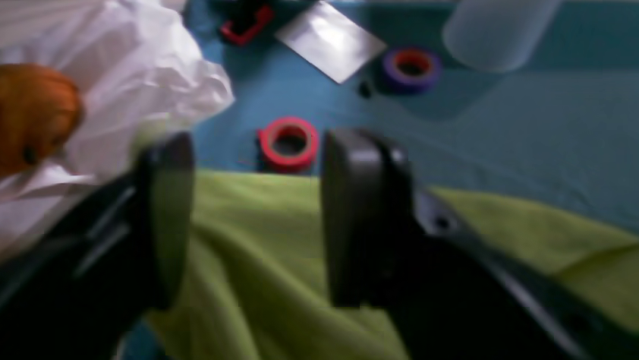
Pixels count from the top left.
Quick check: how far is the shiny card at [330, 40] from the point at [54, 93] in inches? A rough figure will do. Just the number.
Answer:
10
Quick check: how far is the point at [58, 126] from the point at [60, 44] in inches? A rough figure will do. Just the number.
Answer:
4
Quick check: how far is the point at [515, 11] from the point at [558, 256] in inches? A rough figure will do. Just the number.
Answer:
8
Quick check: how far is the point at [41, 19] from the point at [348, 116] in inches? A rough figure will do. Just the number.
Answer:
14
